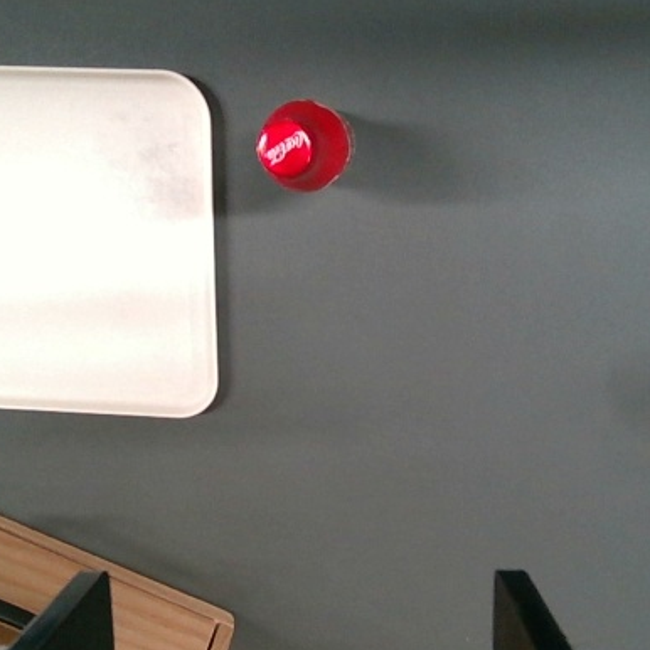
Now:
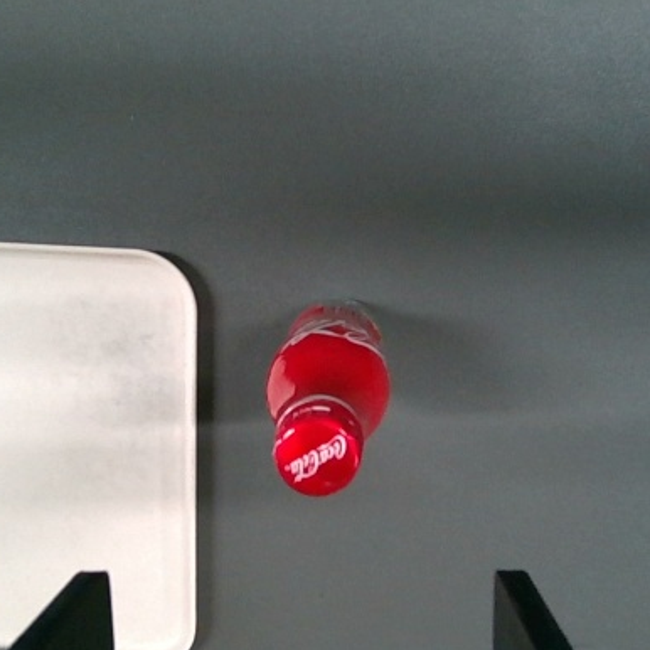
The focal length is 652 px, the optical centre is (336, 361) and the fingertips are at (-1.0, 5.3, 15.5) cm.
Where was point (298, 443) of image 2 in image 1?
[271, 138]
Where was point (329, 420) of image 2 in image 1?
[293, 124]
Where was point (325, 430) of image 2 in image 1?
[290, 129]
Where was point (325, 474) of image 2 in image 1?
[291, 161]
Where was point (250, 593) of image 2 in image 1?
[259, 356]
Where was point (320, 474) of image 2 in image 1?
[287, 160]
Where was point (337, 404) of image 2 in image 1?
[301, 121]
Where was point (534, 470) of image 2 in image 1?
[480, 250]
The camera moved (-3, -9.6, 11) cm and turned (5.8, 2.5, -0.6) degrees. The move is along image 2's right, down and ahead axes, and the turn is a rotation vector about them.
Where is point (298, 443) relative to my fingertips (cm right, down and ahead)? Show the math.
In image 1: (271, 138)
Lens distortion: small
Corrected for the turn = (271, 138) rotated by (-5.8, -2.5, 0.6) degrees = (246, 208)
Shift in y = 208 − 443 = -235 px
Pixels from centre = 208 − 361 = -153 px
Depth = (focal length × move down − pixels from centre × move ahead) ÷ shift = (652 × (-9.6) − (-153) × 11) ÷ (-235) = (-6259.2 − (-1683)) ÷ (-235) = -4576.2 ÷ (-235) = 19.5 cm
Right of the camera = (x − centre x) × depth ÷ focal length = (298 − 336) × 19.5 ÷ 652 = -1.1 cm
Down from the camera = (y − centre y) × depth ÷ focal length = (443 − 361) × 19.5 ÷ 652 = 2.5 cm
From the fingertips = (right, down, depth) − fingertips = (-1.1, 2.5, 19.5) − (-1.0, 5.3, 15.5) = (-0.1, -2.8, 4.0) cm
If I closed now, would that point be between the fingertips? no
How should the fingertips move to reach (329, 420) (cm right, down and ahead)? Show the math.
In image 1: (293, 124)
Lens distortion: small
Corrected for the turn = (293, 124) rotated by (-5.8, -2.5, 0.6) degrees = (268, 195)
Shift in y = 195 − 420 = -225 px
Pixels from centre = 195 − 361 = -166 px
Depth = (focal length × move down − pixels from centre × move ahead) ÷ shift = (652 × (-9.6) − (-166) × 11) ÷ (-225) = (-6259.2 − (-1826)) ÷ (-225) = -4433.2 ÷ (-225) = 19.7 cm
Right of the camera = (x − centre x) × depth ÷ focal length = (329 − 336) × 19.7 ÷ 652 = -0.2 cm
Down from the camera = (y − centre y) × depth ÷ focal length = (420 − 361) × 19.7 ÷ 652 = 1.8 cm
From the fingertips = (right, down, depth) − fingertips = (-0.2, 1.8, 19.7) − (-1.0, 5.3, 15.5) = (0.8, -3.5, 4.2) cm
If I closed now, would that point be between the fingertips? no
